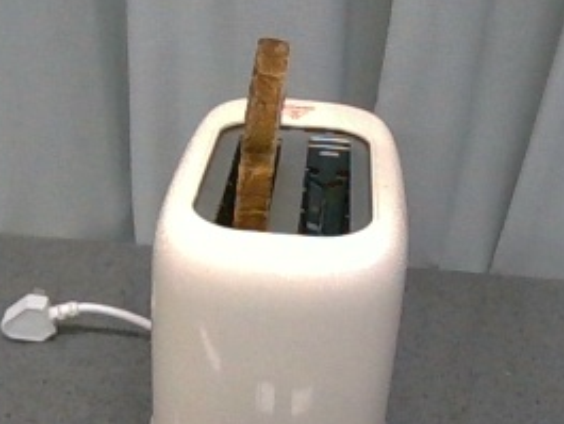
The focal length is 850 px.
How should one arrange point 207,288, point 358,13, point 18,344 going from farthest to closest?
point 358,13
point 18,344
point 207,288

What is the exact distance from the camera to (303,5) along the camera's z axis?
64.9 cm

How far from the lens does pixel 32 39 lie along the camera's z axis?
681 mm

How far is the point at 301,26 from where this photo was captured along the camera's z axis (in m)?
0.66

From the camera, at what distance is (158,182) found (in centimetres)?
71.9

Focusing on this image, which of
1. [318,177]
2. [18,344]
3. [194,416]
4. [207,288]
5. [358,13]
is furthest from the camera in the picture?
[358,13]

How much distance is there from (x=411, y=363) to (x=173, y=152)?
26.1 cm

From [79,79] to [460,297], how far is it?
352 millimetres

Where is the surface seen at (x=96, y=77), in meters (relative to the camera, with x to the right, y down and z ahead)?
(-0.147, -0.105, 0.696)

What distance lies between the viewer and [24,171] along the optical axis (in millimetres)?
731

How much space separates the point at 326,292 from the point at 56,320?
0.898 feet

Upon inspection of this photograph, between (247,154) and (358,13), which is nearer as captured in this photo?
(247,154)

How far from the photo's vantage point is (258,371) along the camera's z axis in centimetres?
41.8

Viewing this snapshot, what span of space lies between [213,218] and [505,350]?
0.982 ft

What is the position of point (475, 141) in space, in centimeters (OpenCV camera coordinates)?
(15.2, -5.3, 68.2)

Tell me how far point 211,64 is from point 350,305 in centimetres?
32.2

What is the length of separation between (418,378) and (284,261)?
229 millimetres

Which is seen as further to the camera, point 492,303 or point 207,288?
point 492,303

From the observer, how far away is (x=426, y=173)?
68.9cm

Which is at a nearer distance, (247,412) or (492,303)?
(247,412)

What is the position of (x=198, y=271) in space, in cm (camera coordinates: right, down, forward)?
(-3.9, 2.9, 40.3)

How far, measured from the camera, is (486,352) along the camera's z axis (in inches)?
24.41

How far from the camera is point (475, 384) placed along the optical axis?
0.58 meters
